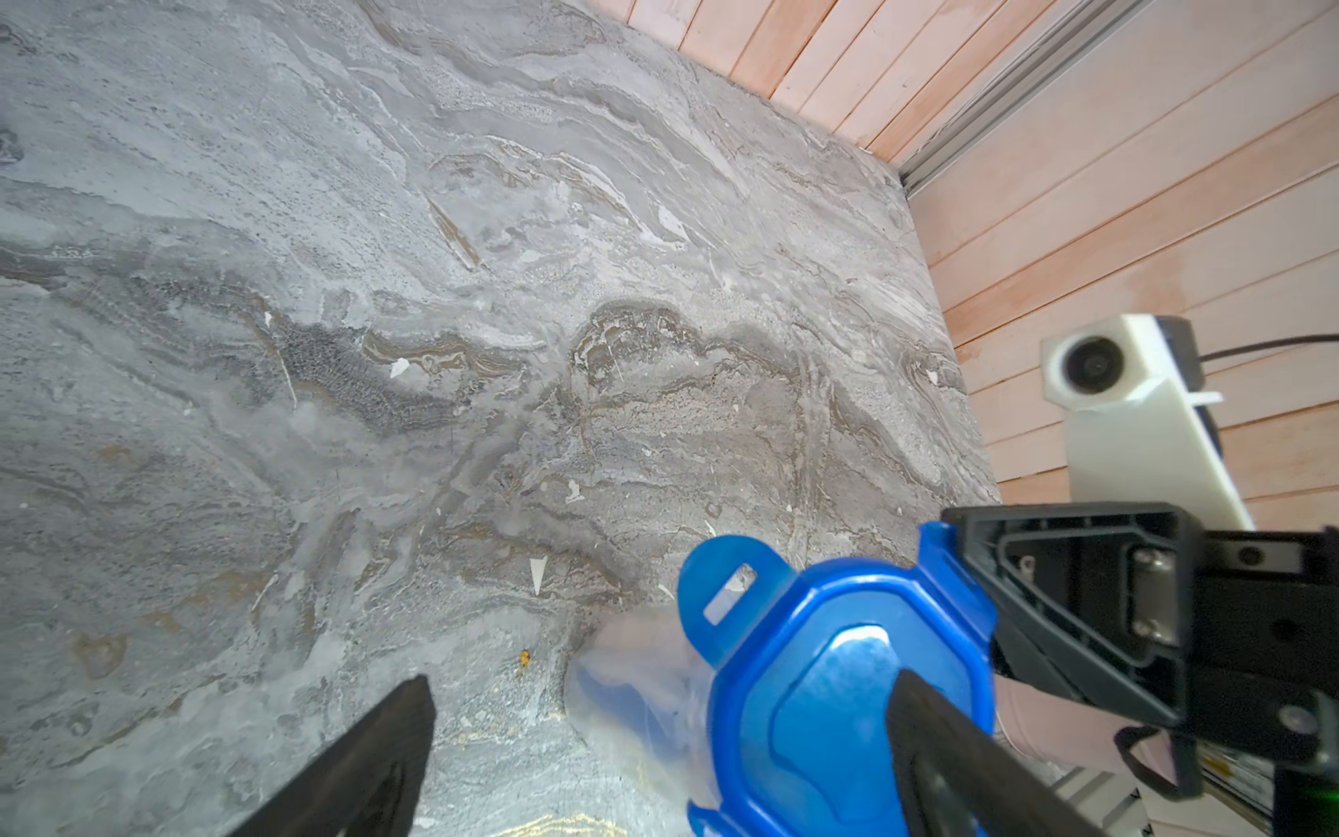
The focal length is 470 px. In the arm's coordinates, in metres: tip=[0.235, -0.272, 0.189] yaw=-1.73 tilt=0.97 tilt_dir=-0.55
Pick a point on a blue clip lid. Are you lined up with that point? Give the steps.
Blue clip lid: pixel (811, 646)
Where the gripper would land, going straight down: (485, 662)
Offset right in the picture ≈ 0.052 m
Offset up in the picture ≈ 0.007 m
Picture right, in the arm's axes = (cos(yaw), sin(yaw)) = (cos(-1.73), sin(-1.73)) = (-0.159, -0.987)
Picture up, in the arm's axes = (-sin(yaw), cos(yaw)) = (0.987, -0.159)
Move = offset right * picture right + offset up * picture up = 0.052 * (-0.159, -0.987) + 0.007 * (0.987, -0.159) = (-0.001, -0.052) m
Goal = tip + move = (0.235, -0.272) + (-0.001, -0.052) = (0.234, -0.324) m
Length of the move = sqrt((-0.001)^2 + (-0.052)^2) = 0.052 m
Lined up (within 0.02 m)? 0.052 >= 0.02, so no
